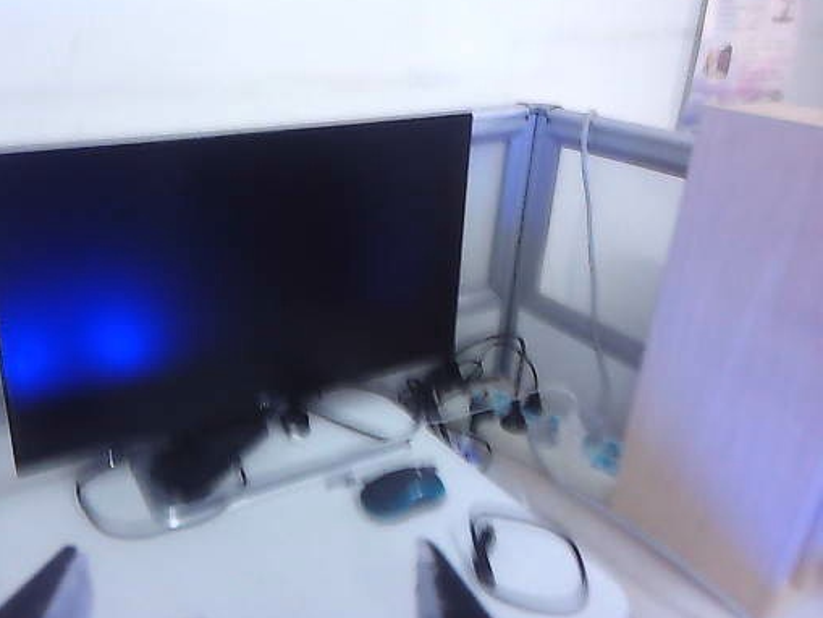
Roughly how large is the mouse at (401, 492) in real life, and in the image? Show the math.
Actual span: about 9.7 cm
Opposite edges: (362, 508), (440, 477)
Span in pixels = sqrt((440 - 362)^2 + (508 - 477)^2) = 84 px
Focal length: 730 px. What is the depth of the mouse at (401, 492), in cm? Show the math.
Distance = focal length * actual span / span in pixels = 730 * 9.7 / 84 = 84.3 cm
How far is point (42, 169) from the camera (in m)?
0.64
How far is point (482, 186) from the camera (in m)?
1.06
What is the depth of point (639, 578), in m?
0.81
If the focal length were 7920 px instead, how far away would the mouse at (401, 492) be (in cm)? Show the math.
Distance = focal length * actual span / span in pixels = 7920 * 9.7 / 84 = 914.6 cm
